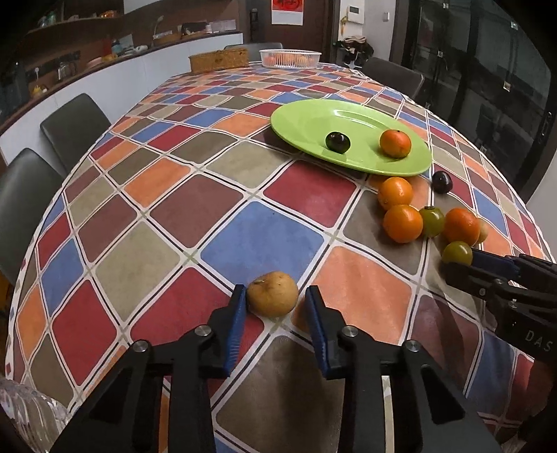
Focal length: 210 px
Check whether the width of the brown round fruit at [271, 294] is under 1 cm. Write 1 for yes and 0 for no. 0
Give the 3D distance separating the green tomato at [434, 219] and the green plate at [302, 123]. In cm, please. about 20.6 cm
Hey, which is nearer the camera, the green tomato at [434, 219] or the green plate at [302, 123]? the green tomato
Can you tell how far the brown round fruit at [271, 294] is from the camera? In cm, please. about 10.7 cm
